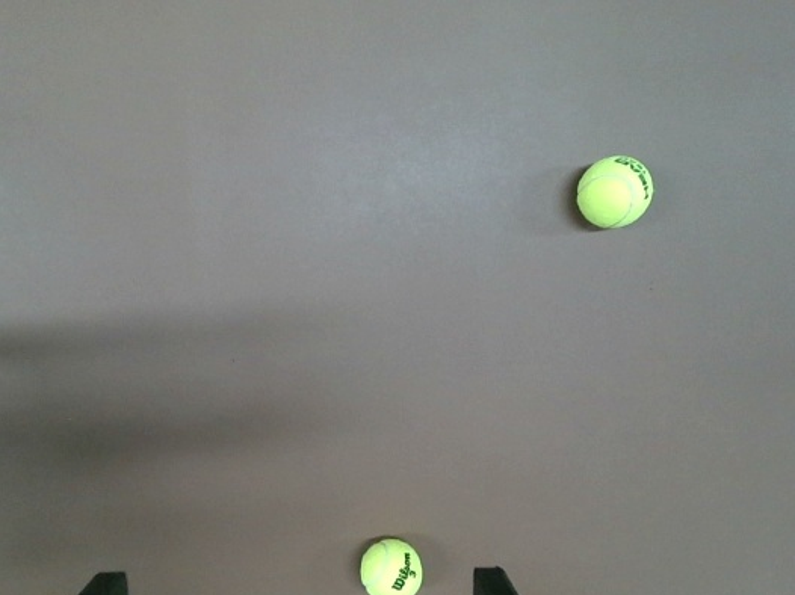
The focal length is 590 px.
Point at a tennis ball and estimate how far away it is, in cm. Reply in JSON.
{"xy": [614, 195], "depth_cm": 52.8}
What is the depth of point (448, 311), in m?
0.605
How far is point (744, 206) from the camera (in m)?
0.584
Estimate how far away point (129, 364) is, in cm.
61.2
